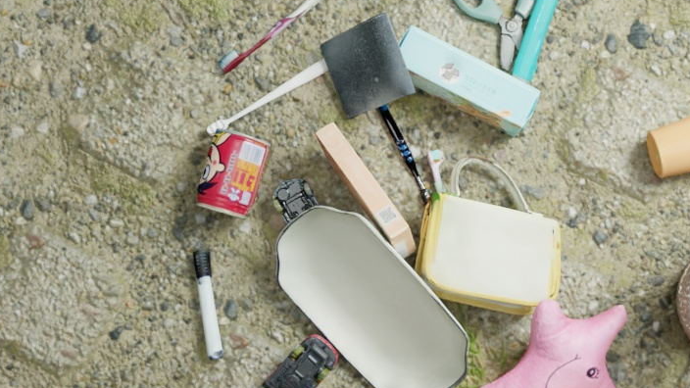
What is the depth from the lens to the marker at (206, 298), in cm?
106.2
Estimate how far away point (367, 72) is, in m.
1.033
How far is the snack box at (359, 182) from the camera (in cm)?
102.5
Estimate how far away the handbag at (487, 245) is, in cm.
106.0
